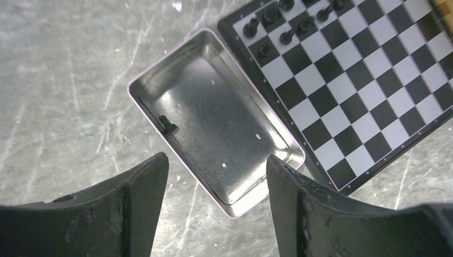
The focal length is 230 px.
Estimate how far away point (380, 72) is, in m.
0.312
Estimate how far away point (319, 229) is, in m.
0.064
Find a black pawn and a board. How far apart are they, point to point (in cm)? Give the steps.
Black pawn: at (250, 27), depth ≈ 28.6 cm
Board: at (354, 84), depth ≈ 30.7 cm
Difference across the image ≈ 15.6 cm
Depth difference = 30.7 − 28.6 = 2.1 cm
Straight-line distance = √(difference across the image² + depth difference²) = √(15.6² + 2.1²) = 15.7 cm
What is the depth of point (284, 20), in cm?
29.7
